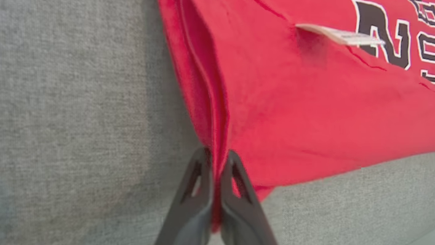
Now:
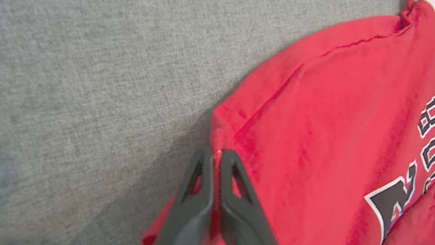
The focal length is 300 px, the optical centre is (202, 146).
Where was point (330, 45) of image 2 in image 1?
out of view
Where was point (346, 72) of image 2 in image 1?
out of view
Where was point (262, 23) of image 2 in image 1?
out of view
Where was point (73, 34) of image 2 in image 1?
out of view
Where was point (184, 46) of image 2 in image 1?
out of view
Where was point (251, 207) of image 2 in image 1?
on the gripper
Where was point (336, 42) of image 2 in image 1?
out of view
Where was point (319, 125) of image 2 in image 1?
out of view
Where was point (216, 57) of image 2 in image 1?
out of view
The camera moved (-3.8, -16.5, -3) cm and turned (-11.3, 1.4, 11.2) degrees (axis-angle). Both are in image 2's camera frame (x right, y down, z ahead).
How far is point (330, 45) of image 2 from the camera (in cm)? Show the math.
Same point in image 1: out of view, so can't triangulate
Depth by eye ≈ 17.1 cm
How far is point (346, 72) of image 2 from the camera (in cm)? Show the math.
Same point in image 1: out of view, so can't triangulate
Depth by eye ≈ 17.7 cm
